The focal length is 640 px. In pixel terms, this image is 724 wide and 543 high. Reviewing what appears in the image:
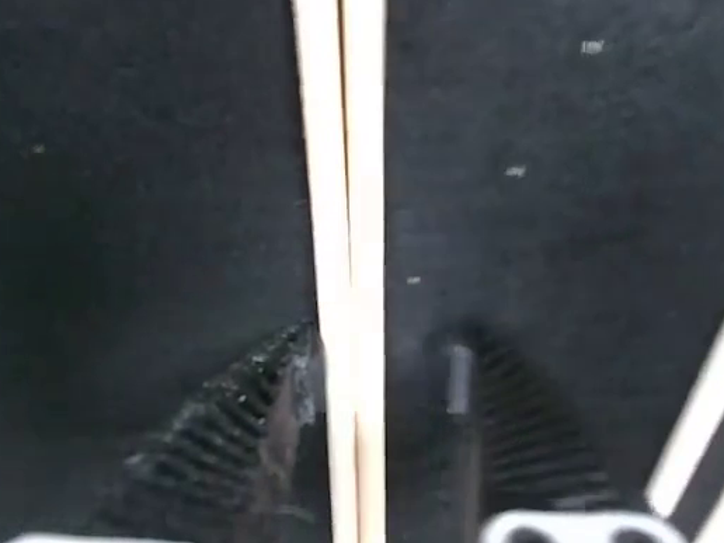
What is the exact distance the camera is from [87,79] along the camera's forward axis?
0.103 m

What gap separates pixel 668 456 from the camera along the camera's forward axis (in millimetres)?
142

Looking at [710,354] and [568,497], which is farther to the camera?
[710,354]

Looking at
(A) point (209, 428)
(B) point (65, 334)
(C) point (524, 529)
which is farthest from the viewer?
(B) point (65, 334)

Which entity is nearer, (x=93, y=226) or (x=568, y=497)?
(x=568, y=497)

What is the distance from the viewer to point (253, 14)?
0.097 metres

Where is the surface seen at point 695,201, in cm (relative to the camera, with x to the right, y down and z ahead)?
(5.9, -1.2, 11.1)

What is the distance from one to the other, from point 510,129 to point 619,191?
2.3cm

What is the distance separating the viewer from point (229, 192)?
0.112m

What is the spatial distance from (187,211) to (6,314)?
0.143 ft

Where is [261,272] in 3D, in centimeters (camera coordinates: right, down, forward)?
(-1.9, 0.0, 12.0)

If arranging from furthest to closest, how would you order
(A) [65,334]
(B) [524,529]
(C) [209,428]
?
(A) [65,334] > (C) [209,428] > (B) [524,529]

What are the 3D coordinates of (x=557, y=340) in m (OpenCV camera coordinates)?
(0.039, 0.014, 0.126)

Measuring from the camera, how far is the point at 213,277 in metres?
0.120

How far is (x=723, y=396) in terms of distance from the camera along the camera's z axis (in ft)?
0.438

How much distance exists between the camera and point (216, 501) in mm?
89

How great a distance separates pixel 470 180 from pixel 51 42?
0.233ft

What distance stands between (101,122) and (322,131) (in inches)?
1.43

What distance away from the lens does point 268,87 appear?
0.103 meters

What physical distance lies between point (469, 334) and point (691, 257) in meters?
0.043

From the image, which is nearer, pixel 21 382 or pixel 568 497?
pixel 568 497

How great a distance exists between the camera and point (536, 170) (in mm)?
109

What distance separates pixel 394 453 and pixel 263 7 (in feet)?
0.310
